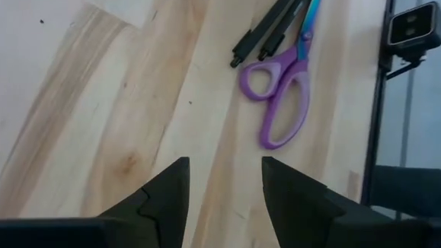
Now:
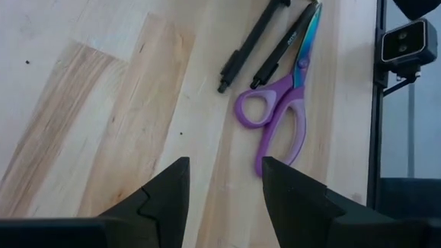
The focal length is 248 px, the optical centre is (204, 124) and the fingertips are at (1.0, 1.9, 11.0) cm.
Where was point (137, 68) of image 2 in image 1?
[149, 35]
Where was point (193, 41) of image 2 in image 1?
[204, 11]
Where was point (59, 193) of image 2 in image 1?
[73, 153]
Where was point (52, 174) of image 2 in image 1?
[67, 133]
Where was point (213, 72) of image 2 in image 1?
[223, 44]
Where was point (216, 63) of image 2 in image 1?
[227, 37]
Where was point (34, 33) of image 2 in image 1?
out of view
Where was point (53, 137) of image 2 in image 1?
[67, 97]
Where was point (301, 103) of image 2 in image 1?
[305, 75]
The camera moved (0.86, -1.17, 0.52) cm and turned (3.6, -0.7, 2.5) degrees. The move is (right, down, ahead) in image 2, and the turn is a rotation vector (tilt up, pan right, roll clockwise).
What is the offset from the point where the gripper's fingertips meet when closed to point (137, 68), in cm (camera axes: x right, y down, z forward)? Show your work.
Same point in image 1: (149, 35)
Lens distortion: small
Without the rotation = (149, 35) rotated by (-3.6, 0.7, -2.5) degrees = (150, 55)
Disparity in x = 150 - 137 = 13 px
Pixels from centre = 150 - 204 = -54 px
Depth = (focal length * move right - pixels from centre * move ahead) / disparity = (248 * 0.86 - (-54) * 0.52) / 13 = (213.28 - (-28.08)) / 13 = 241.36 / 13 = 18.6 cm
Right of the camera = (x - centre x) * depth / focal length = (137 - 204) * 18.6 / 248 = -5.0 cm
Down from the camera = (y - centre y) * depth / focal length = (68 - 124) * 18.6 / 248 = -4.2 cm
Offset = (right, down, depth) - fingertips = (-5.0, -4.2, 18.6) - (1.0, 1.9, 11.0) = (-6.0, -6.1, 7.6) cm
Between the fingers? no
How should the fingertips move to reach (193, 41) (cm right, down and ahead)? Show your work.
Same point in image 1: (204, 11)
Lens distortion: small
Without the rotation = (204, 11) rotated by (-3.6, 0.7, -2.5) degrees = (203, 29)
Disparity in y = 29 - 41 = -12 px
Pixels from centre = 29 - 124 = -95 px
Depth = (focal length * move down - pixels from centre * move ahead) / disparity = (248 * (-1.17) - (-95) * 0.52) / (-12) = (-290.16 - (-49.4)) / (-12) = -240.76 / (-12) = 20.1 cm
Right of the camera = (x - centre x) * depth / focal length = (193 - 204) * 20.1 / 248 = -0.9 cm
Down from the camera = (y - centre y) * depth / focal length = (41 - 124) * 20.1 / 248 = -6.7 cm
Offset = (right, down, depth) - fingertips = (-0.9, -6.7, 20.1) - (1.0, 1.9, 11.0) = (-1.9, -8.6, 9.1) cm
Between the fingers? no
